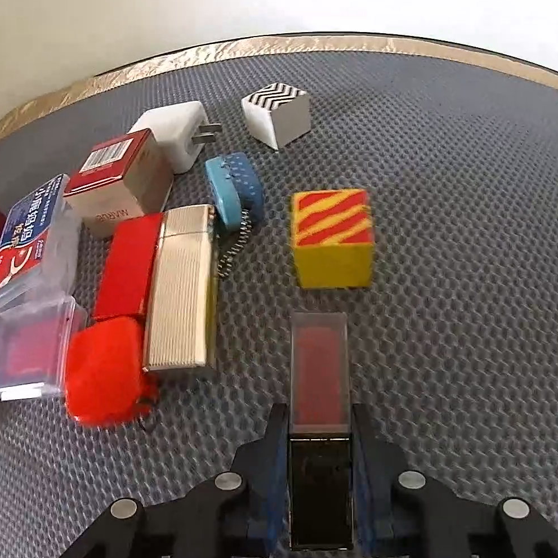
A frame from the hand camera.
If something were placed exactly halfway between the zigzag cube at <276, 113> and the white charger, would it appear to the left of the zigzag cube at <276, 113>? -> yes
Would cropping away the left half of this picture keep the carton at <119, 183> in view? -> no
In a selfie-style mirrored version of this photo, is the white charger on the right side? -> yes
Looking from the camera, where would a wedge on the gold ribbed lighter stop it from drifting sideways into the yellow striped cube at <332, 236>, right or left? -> right
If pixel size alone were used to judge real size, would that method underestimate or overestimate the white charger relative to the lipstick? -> underestimate
